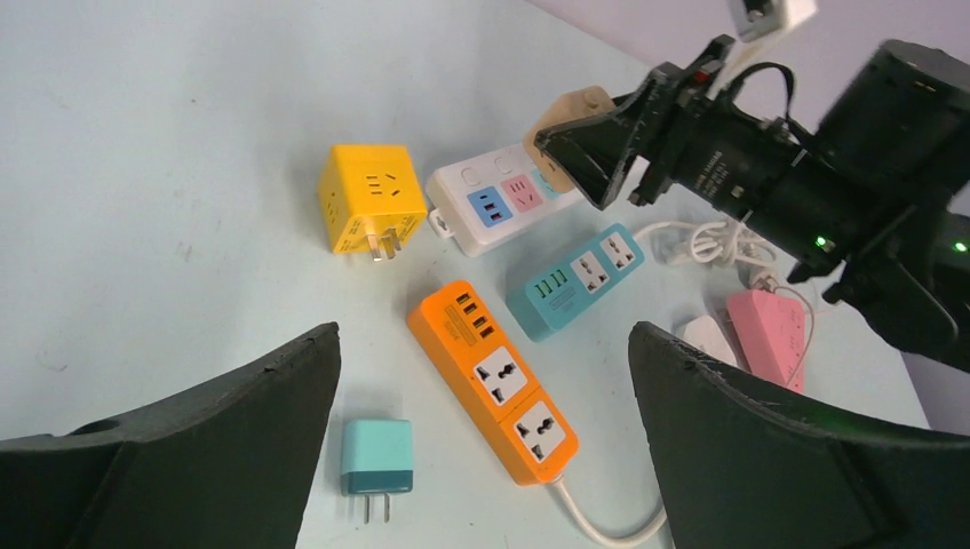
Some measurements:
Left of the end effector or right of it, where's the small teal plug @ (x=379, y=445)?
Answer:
left
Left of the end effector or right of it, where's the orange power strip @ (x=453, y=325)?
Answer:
left
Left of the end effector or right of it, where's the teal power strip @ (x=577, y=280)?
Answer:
right
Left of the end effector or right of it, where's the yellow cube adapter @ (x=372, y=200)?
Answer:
left
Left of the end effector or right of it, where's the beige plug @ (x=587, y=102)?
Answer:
right
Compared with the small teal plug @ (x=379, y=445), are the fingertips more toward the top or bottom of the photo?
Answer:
top
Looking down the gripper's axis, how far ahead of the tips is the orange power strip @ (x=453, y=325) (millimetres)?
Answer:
123
